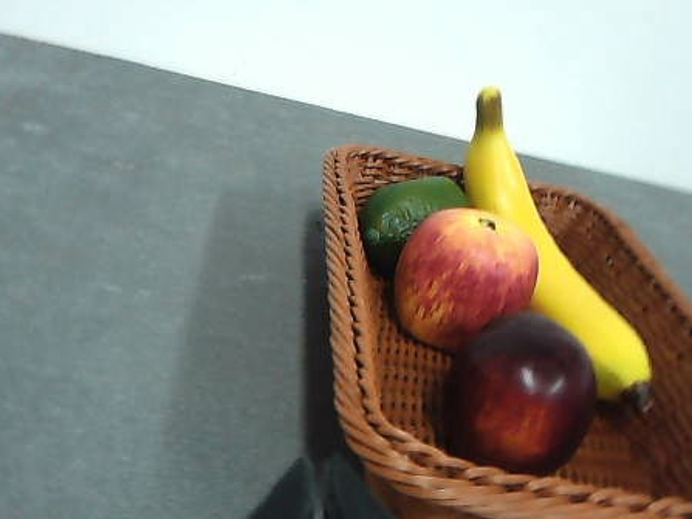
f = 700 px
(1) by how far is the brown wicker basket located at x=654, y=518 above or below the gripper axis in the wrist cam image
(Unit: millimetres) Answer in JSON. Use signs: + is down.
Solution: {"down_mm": 70}
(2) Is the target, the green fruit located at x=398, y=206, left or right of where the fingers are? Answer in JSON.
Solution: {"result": "right"}
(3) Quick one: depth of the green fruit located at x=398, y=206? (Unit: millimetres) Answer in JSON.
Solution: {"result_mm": 398}
